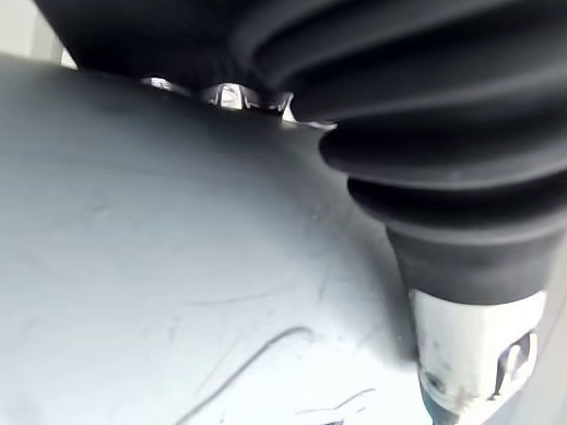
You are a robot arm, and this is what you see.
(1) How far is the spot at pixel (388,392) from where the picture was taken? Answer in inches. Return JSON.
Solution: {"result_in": 3}
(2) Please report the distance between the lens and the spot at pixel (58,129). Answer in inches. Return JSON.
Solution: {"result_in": 3}
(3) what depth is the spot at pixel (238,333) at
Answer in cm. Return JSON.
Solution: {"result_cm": 7}
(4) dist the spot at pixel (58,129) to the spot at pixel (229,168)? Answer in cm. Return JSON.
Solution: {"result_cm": 4}
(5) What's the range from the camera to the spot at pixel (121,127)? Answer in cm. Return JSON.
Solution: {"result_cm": 8}
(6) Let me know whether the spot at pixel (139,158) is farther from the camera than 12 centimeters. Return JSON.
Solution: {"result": false}
